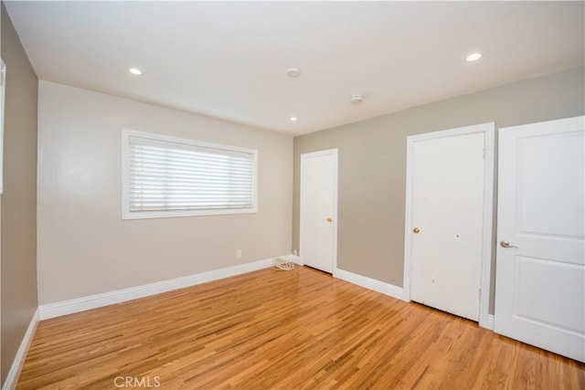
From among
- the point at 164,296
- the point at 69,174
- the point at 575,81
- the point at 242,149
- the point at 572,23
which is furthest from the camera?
the point at 242,149

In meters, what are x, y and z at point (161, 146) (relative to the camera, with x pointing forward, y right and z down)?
(3.28, -1.80, -0.67)

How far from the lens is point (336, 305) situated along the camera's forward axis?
9.77 ft

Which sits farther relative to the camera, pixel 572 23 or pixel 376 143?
pixel 376 143

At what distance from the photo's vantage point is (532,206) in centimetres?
224

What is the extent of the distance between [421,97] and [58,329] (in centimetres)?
458

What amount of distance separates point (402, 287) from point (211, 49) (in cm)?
344

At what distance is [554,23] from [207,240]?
13.7 ft

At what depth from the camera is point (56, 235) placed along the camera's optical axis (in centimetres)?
258

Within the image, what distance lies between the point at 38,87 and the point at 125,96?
0.74 metres

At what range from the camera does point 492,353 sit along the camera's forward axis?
2113 mm

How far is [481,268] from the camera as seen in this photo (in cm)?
258

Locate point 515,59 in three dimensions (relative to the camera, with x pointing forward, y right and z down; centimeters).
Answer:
(201, 188, -114)

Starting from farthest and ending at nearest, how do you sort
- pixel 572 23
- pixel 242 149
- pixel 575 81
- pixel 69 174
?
pixel 242 149 → pixel 69 174 → pixel 575 81 → pixel 572 23

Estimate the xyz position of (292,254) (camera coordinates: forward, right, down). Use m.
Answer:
(4.80, -0.01, 1.20)

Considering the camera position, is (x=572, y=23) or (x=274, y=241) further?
(x=274, y=241)

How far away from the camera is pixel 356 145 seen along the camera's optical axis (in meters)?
3.75

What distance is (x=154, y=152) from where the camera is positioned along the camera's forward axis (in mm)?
3227

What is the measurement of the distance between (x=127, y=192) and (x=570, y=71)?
187 inches

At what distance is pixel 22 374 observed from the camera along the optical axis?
1.79 meters

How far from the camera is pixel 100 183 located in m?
2.82

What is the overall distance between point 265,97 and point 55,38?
1807mm

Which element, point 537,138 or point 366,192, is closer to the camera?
point 537,138
